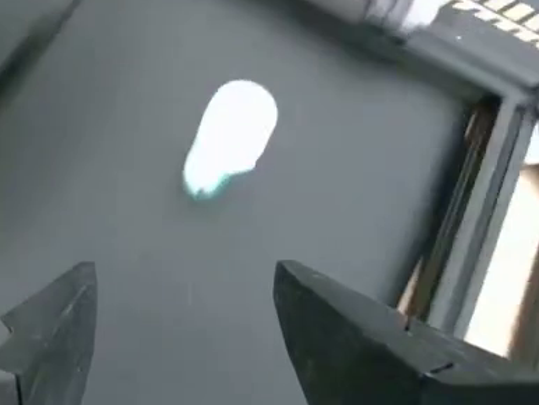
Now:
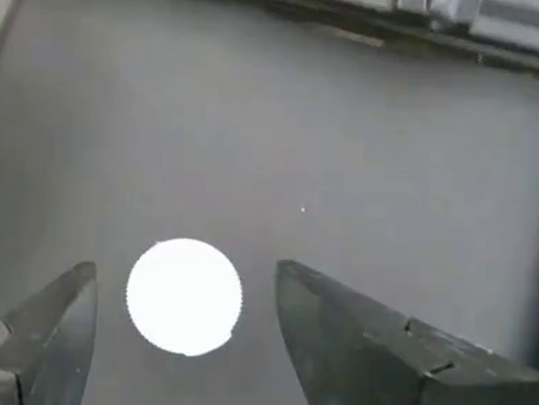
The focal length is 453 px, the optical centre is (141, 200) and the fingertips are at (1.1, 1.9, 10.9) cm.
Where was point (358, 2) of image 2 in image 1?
[337, 13]
